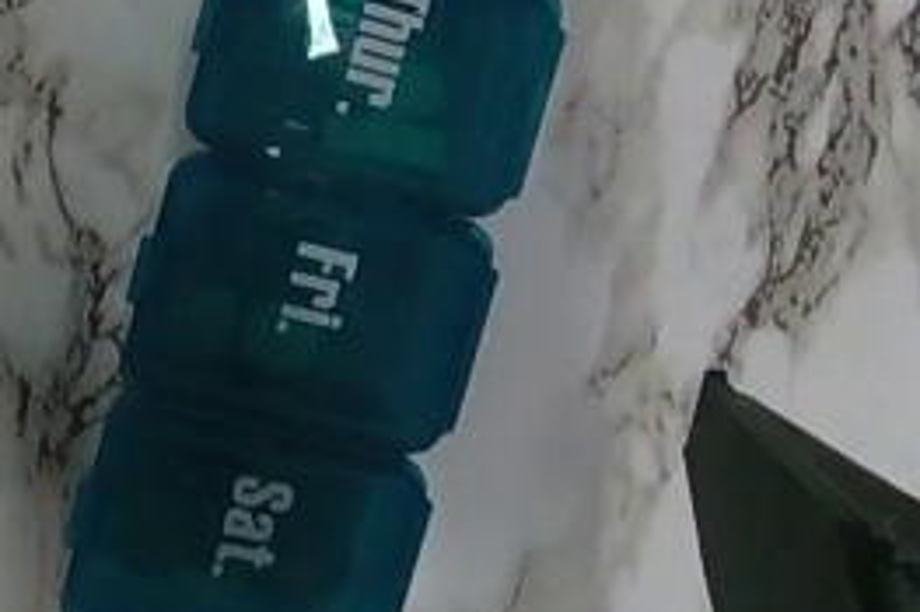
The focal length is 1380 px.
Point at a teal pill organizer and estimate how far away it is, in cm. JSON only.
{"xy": [369, 57], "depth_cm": 15.4}
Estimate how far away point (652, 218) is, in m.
0.187
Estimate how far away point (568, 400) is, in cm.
18.8
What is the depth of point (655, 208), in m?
0.187
